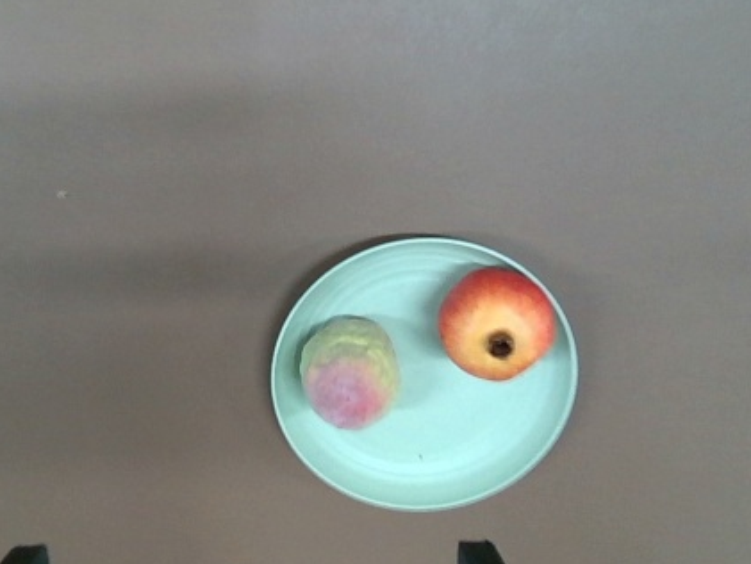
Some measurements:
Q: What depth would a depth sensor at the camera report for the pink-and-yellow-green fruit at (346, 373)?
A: Looks like 47.7 cm.
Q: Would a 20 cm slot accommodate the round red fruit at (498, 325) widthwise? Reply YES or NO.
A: YES
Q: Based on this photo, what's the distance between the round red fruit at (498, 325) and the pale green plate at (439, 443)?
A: 15.5 cm or so.
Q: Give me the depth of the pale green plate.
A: 55.9 cm.
